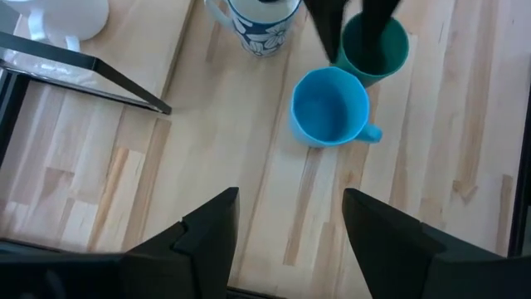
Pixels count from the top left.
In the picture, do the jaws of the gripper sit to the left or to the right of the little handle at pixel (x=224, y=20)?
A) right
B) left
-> A
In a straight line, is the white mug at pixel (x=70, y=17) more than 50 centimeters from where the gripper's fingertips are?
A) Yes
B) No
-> B
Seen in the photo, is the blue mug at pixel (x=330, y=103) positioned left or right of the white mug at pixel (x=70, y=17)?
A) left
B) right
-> B
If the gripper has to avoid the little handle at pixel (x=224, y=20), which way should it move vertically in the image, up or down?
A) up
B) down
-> B
